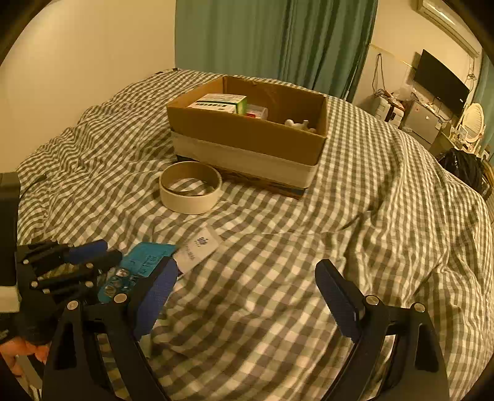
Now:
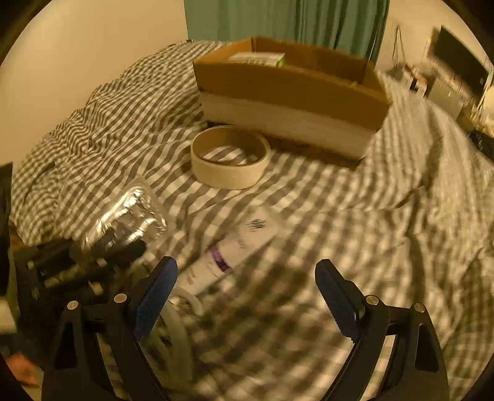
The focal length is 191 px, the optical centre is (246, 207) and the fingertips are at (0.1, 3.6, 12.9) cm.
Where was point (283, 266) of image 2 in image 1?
[219, 274]
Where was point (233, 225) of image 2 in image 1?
[185, 242]
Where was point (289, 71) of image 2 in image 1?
[242, 118]
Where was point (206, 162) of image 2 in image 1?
[170, 192]
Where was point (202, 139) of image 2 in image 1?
[168, 172]
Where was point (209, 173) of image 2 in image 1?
[172, 201]
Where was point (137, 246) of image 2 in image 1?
[115, 255]
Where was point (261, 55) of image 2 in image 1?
[225, 98]
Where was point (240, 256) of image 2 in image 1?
[189, 265]
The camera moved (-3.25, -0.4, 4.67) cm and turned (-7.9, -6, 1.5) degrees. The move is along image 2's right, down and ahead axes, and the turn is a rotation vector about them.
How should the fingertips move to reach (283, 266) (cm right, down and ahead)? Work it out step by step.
Same point in image 1: (219, 274)
Lens distortion: small
Without the rotation = (219, 274) rotated by (7.9, 6, -1.5) degrees = (241, 246)
Shift in x = 241 − 283 = -42 px
Pixels from centre = 241 − 246 = -5 px
Depth = (focal length × move right − pixels from centre × move ahead) ÷ shift = (191 × (-3.25) − (-5) × 4.67) ÷ (-42) = (-620.75 − (-23.35)) ÷ (-42) = -597.4 ÷ (-42) = 14.2 cm
Right of the camera ≈ 2.9 cm
Down from the camera ≈ 4.6 cm
Offset = (right, down, depth) − fingertips = (2.9, 4.6, 14.2) − (0.1, 3.6, 12.9) = (2.8, 1.0, 1.3) cm
Would closing now pinch that exact spot? maybe
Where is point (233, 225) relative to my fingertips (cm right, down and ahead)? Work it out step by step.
Same point in image 1: (185, 242)
Lens distortion: too large to triangulate
Estimated depth ≈ 15.6 cm
Right of the camera = (x − centre x) × depth ÷ focal length = (233 − 246) × 15.6 ÷ 191 = -1.1 cm
Down from the camera = (y − centre y) × depth ÷ focal length = (225 − 207) × 15.6 ÷ 191 = 1.5 cm
Offset = (right, down, depth) − fingertips = (-1.1, 1.5, 15.6) − (0.1, 3.6, 12.9) = (-1.2, -2.1, 2.7) cm
Would closing now pinch that exact spot? no
